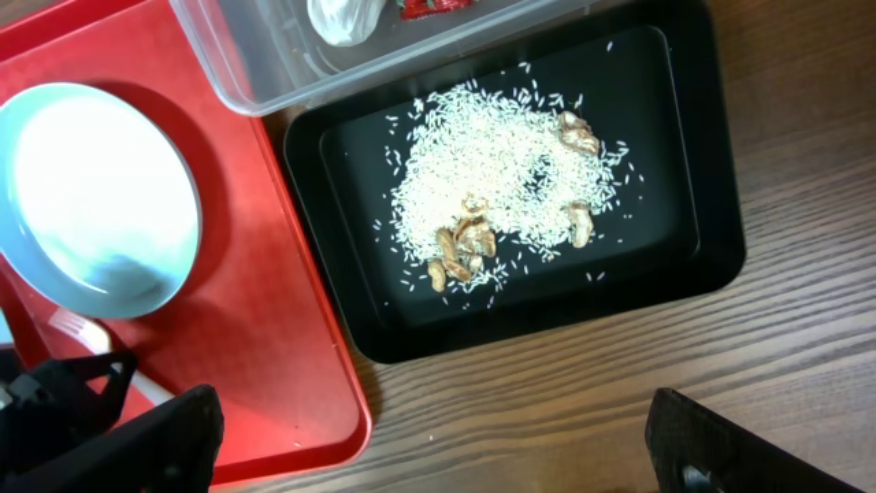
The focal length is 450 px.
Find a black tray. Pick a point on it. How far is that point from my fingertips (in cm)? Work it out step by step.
Where the fingertips would meet: at (432, 408), depth ≈ 9.5 cm
Black tray: at (646, 81), depth ≈ 29.3 cm
Forward = object depth - fingertip depth = 29.3 - 9.5 = 19.8 cm
Right of the fingertips ≈ 14.2 cm
Down from the fingertips ≈ -14.4 cm
Straight-line distance = √(forward² + right² + down²) = √(19.8² + 14.2² + (-14.4)²) = 28.3 cm
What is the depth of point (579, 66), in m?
0.295
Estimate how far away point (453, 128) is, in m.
0.314
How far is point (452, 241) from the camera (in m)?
0.331
